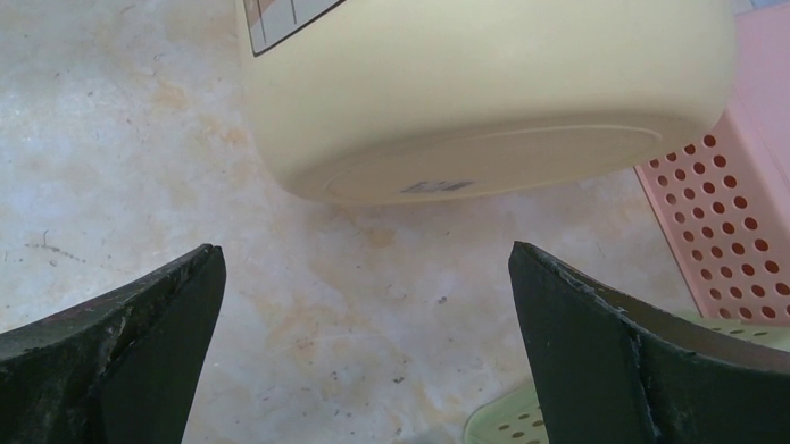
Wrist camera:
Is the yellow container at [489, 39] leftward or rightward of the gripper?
Right.
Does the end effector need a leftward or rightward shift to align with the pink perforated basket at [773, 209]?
Right.
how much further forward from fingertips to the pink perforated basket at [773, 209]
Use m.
Approximately 0.104 m.
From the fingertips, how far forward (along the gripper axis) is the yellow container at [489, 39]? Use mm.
Approximately 37 mm.
